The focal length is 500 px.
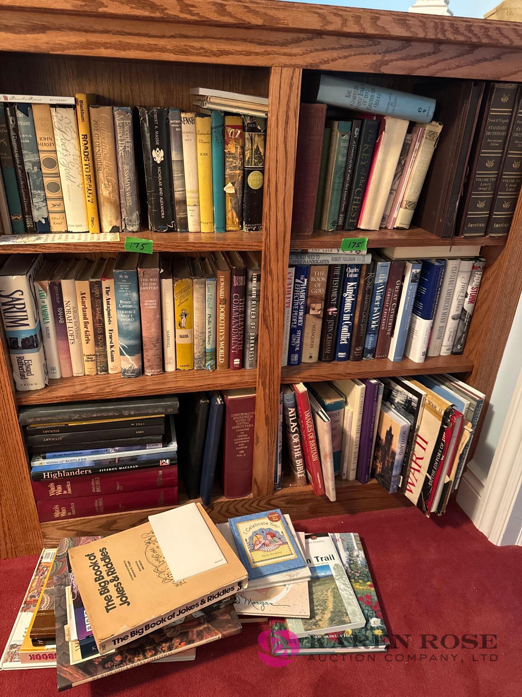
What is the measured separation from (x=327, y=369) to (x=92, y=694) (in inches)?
36.3

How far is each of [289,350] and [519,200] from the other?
682mm

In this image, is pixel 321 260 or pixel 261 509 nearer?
pixel 321 260

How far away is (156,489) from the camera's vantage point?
4.53 feet

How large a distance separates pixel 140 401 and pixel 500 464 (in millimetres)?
1020

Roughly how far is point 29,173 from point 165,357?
52 cm

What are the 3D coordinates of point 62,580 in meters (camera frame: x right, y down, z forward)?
(-0.46, 0.53, 1.16)

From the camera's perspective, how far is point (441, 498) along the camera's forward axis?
4.59 ft

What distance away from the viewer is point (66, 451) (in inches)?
51.0

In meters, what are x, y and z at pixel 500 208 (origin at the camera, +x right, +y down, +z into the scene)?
(0.59, -0.35, 1.25)

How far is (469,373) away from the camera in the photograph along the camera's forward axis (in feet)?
4.87

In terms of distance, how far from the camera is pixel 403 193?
4.14ft

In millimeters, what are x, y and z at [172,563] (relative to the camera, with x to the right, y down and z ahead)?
(-205, 498, 1167)

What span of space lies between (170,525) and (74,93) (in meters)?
1.07

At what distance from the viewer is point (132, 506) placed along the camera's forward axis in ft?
4.58

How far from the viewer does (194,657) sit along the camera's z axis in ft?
3.76

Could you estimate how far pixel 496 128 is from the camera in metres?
1.16

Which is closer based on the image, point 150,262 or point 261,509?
point 150,262

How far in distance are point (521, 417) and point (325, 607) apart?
0.71 metres

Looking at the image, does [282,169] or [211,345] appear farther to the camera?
[211,345]

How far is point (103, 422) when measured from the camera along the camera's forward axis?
1272 mm
